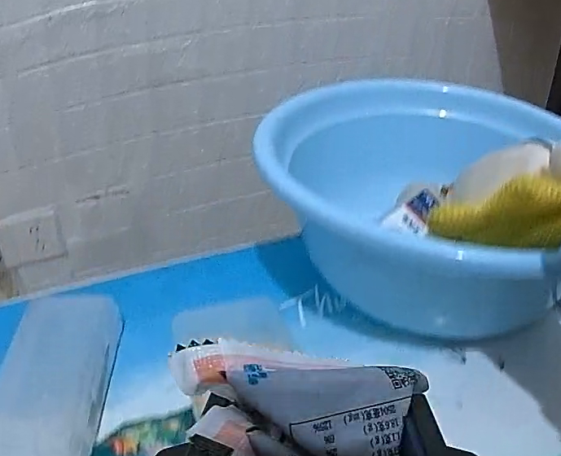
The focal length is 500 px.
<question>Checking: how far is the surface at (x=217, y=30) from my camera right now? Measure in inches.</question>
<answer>28 in.</answer>
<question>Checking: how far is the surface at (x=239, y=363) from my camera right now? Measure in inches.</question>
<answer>4 in.</answer>
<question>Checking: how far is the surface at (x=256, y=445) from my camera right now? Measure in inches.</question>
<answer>4 in.</answer>
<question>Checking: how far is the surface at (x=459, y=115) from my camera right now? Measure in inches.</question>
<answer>16 in.</answer>
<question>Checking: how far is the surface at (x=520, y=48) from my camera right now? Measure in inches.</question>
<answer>35 in.</answer>
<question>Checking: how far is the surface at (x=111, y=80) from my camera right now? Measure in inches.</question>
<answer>27 in.</answer>
